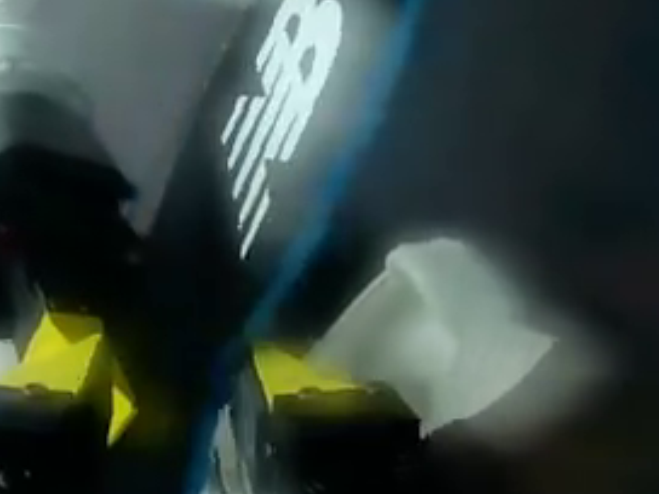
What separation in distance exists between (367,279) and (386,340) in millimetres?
96

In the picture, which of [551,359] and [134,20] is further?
[134,20]

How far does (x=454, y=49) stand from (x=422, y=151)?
0.080 m

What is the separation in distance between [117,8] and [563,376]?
915 mm

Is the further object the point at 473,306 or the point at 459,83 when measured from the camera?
the point at 459,83

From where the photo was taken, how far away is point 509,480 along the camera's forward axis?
277 millimetres

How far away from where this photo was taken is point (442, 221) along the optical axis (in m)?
0.345

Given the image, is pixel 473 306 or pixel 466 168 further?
pixel 466 168

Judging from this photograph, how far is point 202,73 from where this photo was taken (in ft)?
1.872

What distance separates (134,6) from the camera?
2.497ft

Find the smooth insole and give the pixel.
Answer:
[282,100]

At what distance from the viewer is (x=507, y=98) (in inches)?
12.70

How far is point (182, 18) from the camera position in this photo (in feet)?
2.074

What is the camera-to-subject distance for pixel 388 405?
0.098 m

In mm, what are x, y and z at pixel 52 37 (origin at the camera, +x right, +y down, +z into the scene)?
(-704, -538, 1101)

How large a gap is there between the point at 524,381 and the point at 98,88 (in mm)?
802

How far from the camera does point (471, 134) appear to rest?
0.338m

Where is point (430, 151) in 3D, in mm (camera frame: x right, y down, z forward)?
(74, -65, 359)
